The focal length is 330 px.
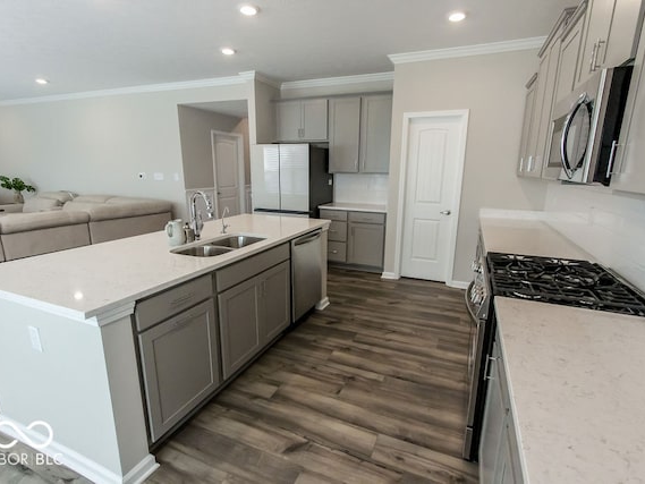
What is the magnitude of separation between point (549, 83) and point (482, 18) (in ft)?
3.18

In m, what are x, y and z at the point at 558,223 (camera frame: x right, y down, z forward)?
(2.06, -0.16, 2.89)

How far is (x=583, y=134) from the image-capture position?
1.18 metres

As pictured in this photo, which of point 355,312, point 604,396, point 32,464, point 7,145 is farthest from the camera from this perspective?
point 7,145

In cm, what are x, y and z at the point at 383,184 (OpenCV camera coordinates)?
(90, -85, 488)

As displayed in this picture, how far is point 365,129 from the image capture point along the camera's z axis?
451 cm

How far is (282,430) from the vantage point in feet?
6.20

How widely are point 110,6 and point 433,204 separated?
12.0 feet

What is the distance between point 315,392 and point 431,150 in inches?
120

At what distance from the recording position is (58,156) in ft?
22.1

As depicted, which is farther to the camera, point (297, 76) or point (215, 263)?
point (297, 76)

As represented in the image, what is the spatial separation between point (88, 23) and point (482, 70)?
3821mm

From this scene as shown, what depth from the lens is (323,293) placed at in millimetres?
3484

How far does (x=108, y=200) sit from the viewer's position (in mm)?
6018

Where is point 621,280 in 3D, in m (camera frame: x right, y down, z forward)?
(1.44, 0.18, 1.59)

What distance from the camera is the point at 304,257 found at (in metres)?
3.00

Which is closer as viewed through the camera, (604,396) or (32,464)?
(604,396)

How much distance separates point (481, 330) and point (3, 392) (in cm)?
250

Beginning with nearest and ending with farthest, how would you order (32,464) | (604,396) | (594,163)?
1. (604,396)
2. (594,163)
3. (32,464)

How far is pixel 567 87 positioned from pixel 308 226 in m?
2.08

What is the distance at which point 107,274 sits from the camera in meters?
1.67

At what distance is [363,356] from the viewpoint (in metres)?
2.63
